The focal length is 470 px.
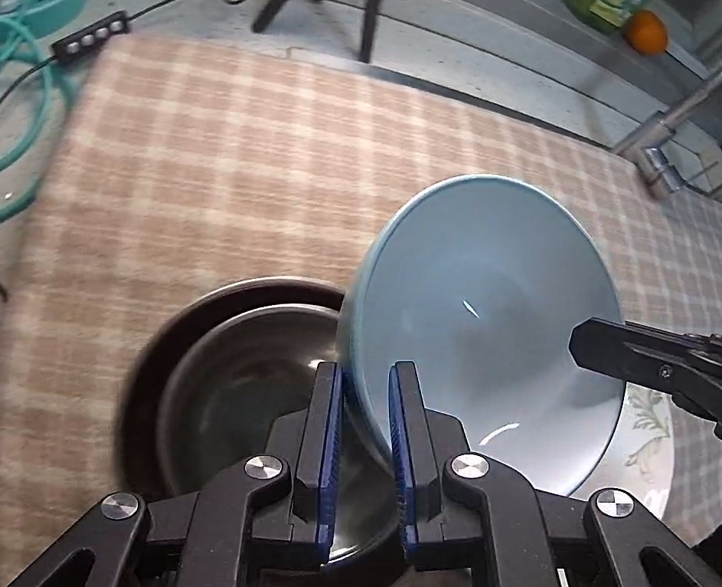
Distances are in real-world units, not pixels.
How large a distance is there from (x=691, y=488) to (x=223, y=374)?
450mm

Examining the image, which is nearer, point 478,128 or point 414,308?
point 414,308

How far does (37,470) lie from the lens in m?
0.18

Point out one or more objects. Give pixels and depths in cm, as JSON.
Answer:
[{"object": "dark steel bowl", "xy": [238, 382], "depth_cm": 18.4}, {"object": "checked cloth", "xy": [238, 159], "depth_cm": 28.7}]

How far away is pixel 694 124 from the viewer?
606 millimetres

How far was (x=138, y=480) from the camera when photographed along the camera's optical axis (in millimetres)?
147

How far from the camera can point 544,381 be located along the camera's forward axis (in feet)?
0.55

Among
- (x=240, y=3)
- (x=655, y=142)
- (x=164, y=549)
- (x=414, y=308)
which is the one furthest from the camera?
(x=655, y=142)

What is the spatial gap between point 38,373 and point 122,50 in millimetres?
229

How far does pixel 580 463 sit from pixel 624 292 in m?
0.31

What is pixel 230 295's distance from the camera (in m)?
0.18

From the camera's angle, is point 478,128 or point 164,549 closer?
point 164,549

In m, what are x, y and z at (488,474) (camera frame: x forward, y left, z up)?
(0.078, -0.023, -0.033)

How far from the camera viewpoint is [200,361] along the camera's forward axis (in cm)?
17.3

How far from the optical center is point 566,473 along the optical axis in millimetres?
138

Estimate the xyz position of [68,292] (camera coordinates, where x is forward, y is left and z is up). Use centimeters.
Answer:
(22.0, 15.9, -0.2)

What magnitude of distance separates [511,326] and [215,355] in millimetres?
115

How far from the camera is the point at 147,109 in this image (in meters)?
0.27
